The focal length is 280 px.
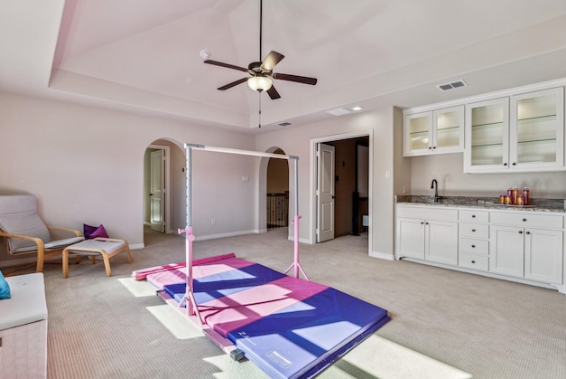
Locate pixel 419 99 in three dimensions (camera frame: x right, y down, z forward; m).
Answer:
(2.04, -1.34, 4.18)

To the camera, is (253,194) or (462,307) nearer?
(462,307)

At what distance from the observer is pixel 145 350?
6.65ft

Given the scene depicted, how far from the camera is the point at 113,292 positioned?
3.08m

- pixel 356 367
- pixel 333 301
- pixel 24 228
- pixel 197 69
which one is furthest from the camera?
pixel 197 69

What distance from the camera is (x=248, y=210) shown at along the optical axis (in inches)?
278

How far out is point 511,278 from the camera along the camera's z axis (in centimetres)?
352

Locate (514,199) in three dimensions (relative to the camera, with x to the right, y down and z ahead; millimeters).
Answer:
(3128, 135, 3772)

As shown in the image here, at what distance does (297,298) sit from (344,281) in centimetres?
91

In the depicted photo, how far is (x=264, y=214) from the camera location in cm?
723

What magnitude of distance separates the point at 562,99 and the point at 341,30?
2.77 meters

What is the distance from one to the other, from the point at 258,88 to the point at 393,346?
8.95 ft

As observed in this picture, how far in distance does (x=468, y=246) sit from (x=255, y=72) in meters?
3.56

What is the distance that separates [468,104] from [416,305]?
9.83 ft

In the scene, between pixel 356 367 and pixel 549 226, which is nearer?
pixel 356 367

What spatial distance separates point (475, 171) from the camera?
401 centimetres

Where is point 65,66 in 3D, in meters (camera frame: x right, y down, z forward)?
(-3.04, -1.72, 3.95)

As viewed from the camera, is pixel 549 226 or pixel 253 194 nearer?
pixel 549 226

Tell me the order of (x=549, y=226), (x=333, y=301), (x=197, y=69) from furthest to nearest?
(x=197, y=69) > (x=549, y=226) > (x=333, y=301)

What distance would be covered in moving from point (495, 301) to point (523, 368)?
48.7 inches

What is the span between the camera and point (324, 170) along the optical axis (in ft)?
19.5

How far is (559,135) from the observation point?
132 inches

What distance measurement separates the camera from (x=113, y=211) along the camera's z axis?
499 centimetres
